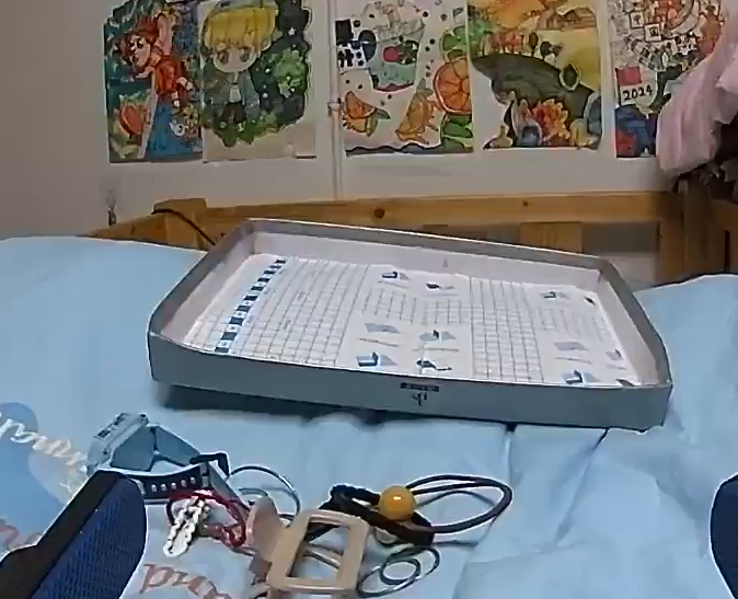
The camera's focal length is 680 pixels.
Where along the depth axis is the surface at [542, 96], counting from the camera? 49.1 in.
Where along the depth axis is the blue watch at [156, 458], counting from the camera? 15.2 in.
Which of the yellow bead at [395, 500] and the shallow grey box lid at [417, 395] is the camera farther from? The shallow grey box lid.
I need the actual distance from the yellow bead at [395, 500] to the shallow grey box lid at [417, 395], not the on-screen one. 4.0 in.
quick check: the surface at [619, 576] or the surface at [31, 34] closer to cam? The surface at [619, 576].
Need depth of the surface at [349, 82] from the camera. 51.8 in.
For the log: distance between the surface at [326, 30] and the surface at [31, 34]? 30.6 in.
